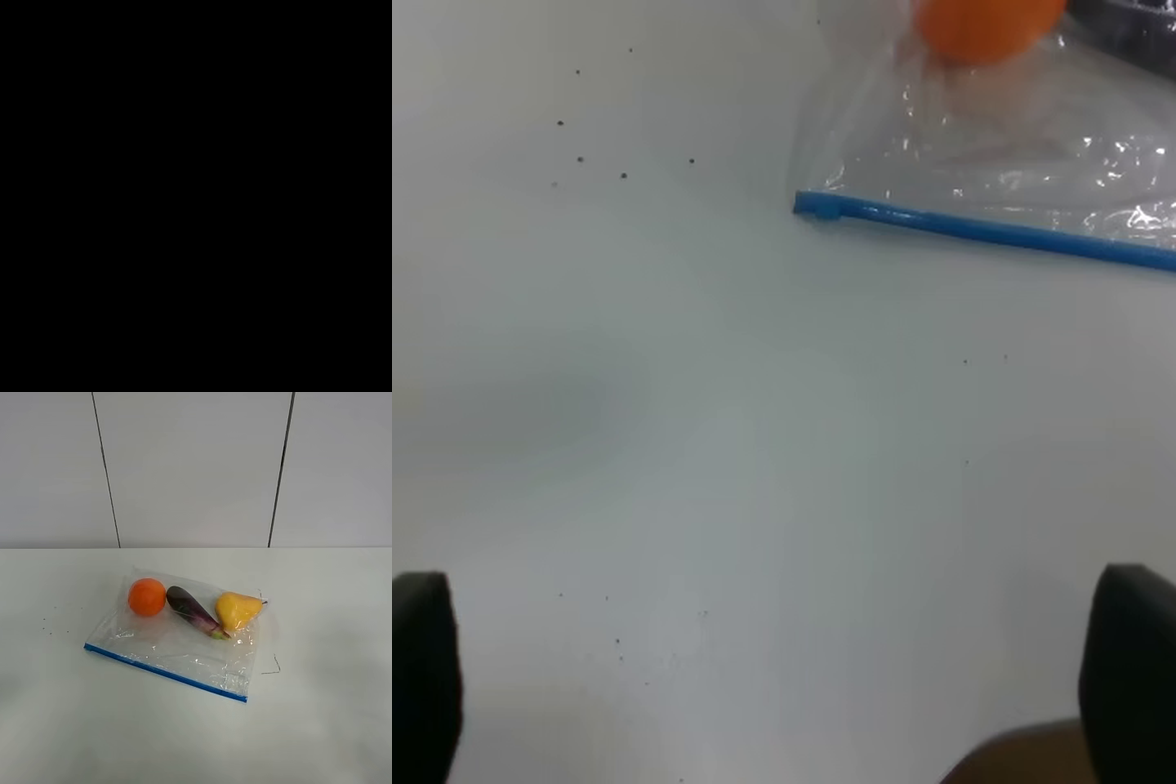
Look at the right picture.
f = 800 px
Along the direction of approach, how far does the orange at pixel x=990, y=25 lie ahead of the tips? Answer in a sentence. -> In the gripper's forward direction, the gap from the tips to the orange at pixel x=990, y=25 measures 24.2 cm.
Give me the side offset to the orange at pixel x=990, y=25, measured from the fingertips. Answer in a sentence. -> Centering the tool tip on the orange at pixel x=990, y=25 calls for a sideways translation of 9.7 cm to the right.
